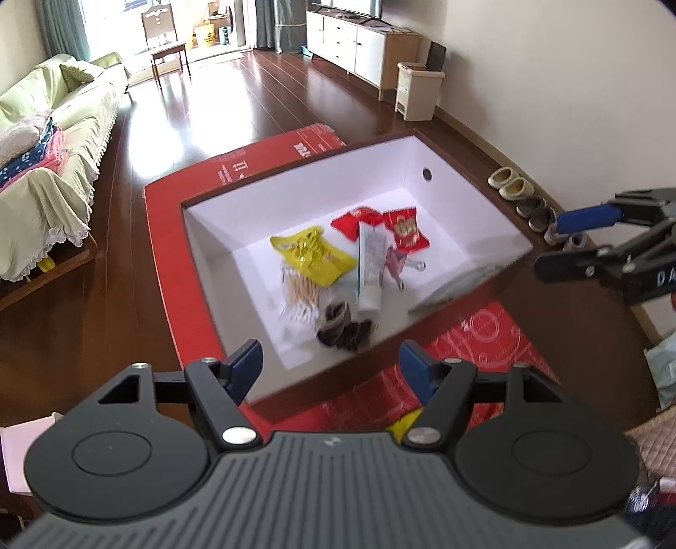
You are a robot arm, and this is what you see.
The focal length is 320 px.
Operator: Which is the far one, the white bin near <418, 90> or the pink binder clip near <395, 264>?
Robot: The white bin is further.
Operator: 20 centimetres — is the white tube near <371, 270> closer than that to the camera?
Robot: nope
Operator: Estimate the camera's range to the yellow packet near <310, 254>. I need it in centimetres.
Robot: 39.9 centimetres from the camera.
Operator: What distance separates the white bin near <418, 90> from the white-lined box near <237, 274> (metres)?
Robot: Roughly 1.971 metres.
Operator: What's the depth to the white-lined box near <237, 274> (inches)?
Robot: It's about 16.2 inches away.
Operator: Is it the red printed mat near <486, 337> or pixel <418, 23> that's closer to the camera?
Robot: Looks like the red printed mat near <486, 337>.
